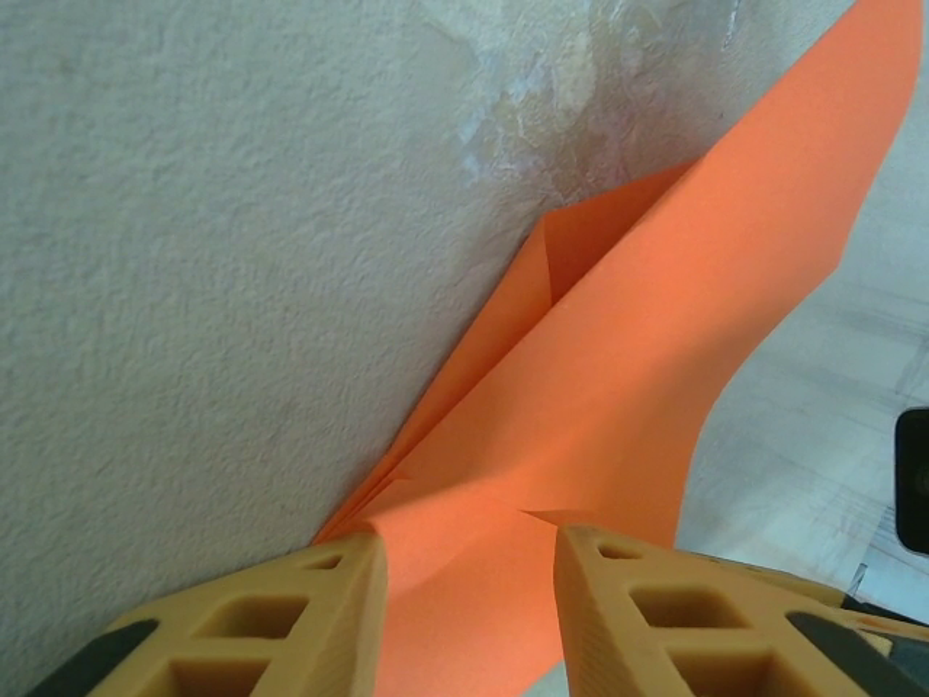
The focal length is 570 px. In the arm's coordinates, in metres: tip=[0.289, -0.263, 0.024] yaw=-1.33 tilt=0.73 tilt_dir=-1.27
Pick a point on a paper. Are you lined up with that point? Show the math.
Paper: pixel (653, 320)
Where the gripper would land, going straight down: (438, 530)
Error right in the picture ~ 0.056 m
Error up in the picture ~ 0.026 m
Picture right, in the arm's axes = (cos(yaw), sin(yaw)) = (cos(-1.33), sin(-1.33)) = (0.238, -0.971)
Picture up, in the arm's axes = (-sin(yaw), cos(yaw)) = (0.971, 0.238)
Move = error right * picture right + error up * picture up = 0.056 * (0.238, -0.971) + 0.026 * (0.971, 0.238) = (0.039, -0.048) m
New position = tip + move = (0.289, -0.263) + (0.039, -0.048) = (0.328, -0.311) m
Length of the move = sqrt(0.039**2 + (-0.048)**2) = 0.062 m
Lined up (within 0.02 m)? 0.062 >= 0.02, so no
